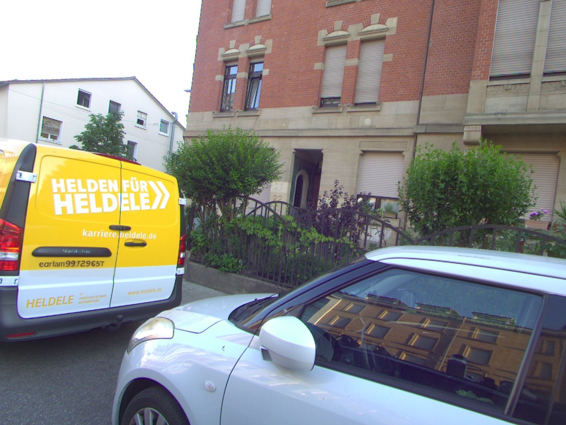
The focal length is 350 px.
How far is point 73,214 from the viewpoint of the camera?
121 inches

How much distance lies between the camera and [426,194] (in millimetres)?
4399

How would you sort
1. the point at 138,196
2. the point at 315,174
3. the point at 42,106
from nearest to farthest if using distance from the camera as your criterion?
the point at 138,196 → the point at 315,174 → the point at 42,106

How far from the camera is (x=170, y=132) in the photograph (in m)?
37.1

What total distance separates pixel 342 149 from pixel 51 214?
9.90 metres

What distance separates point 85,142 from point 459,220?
26.8 m

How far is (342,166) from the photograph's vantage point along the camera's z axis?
1174 cm

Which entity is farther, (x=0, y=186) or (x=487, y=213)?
(x=487, y=213)

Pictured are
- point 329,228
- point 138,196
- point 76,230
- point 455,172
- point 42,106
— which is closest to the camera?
point 76,230

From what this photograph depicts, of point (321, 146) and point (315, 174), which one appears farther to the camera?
point (315, 174)

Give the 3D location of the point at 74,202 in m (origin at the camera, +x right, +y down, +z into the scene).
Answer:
(-1.77, -0.08, 3.07)

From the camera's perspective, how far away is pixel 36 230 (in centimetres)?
283

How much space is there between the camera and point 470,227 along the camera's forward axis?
422cm

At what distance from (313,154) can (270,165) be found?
8.02 m

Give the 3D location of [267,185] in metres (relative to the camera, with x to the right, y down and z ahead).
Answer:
(-0.29, -0.51, 6.87)

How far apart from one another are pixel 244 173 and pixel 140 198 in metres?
2.52

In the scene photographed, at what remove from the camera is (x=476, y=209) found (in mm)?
4342

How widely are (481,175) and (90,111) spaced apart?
32992 millimetres

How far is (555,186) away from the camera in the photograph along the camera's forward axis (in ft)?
27.7

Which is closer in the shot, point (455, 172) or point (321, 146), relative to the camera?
point (455, 172)

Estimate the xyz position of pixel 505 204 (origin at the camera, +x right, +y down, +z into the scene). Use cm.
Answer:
(273, -10, 416)

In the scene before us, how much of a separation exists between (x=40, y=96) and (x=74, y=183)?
3032 cm

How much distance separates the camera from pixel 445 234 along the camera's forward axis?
438 centimetres
